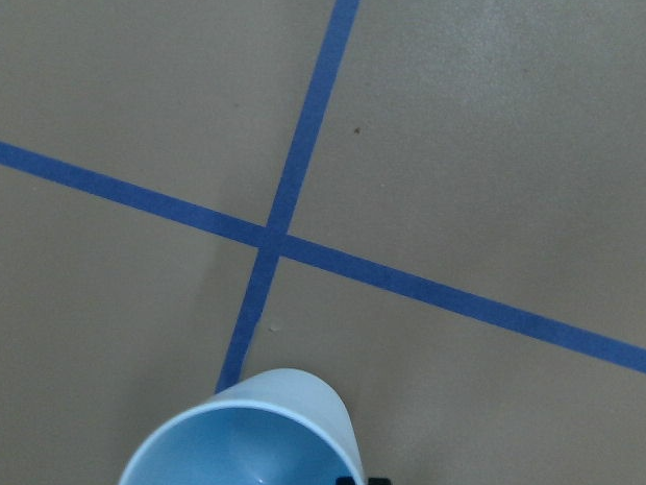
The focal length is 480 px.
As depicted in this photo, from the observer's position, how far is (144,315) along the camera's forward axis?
0.721 feet

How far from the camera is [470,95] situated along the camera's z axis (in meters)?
0.202

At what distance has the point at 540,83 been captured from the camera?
200 millimetres

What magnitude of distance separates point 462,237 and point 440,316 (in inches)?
1.40

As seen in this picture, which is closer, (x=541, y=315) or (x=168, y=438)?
(x=168, y=438)

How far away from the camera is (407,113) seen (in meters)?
0.204

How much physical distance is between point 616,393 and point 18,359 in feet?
0.889

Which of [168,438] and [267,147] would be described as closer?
[168,438]

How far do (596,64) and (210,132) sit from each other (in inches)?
6.47

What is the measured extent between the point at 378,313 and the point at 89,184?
0.143m

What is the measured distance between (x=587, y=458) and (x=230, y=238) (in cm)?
18.3

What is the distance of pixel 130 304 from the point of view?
0.220 meters

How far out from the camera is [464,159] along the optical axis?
0.204 meters

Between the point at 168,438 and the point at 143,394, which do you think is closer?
the point at 168,438

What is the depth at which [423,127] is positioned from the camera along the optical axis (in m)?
0.204

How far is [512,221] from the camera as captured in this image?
0.204 meters

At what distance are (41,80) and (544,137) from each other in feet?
0.728

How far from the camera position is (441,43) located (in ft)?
0.661

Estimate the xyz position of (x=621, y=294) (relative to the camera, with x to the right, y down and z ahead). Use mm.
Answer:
(126, 22, 203)

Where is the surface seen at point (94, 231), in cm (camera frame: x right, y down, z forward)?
(-10.4, -0.5, 21.9)

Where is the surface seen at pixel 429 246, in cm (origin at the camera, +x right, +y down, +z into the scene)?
(4.6, 0.2, 20.8)
